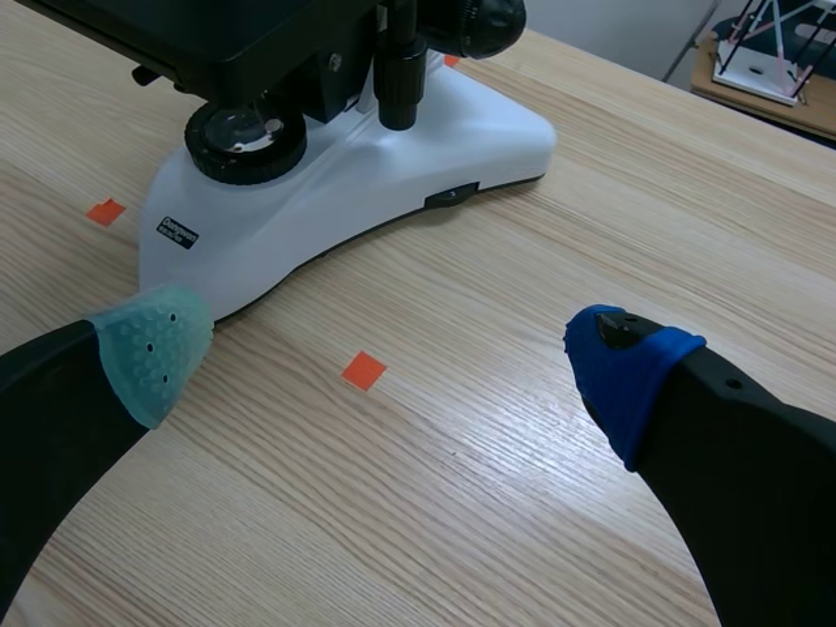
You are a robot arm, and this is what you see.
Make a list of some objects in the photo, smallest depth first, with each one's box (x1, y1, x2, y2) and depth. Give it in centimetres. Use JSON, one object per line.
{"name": "orange tape square", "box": [342, 351, 387, 391], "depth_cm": 30.1}
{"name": "orange tape square", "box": [86, 199, 125, 226], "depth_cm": 34.4}
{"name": "white wire frame stand", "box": [713, 0, 836, 106], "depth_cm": 102.3}

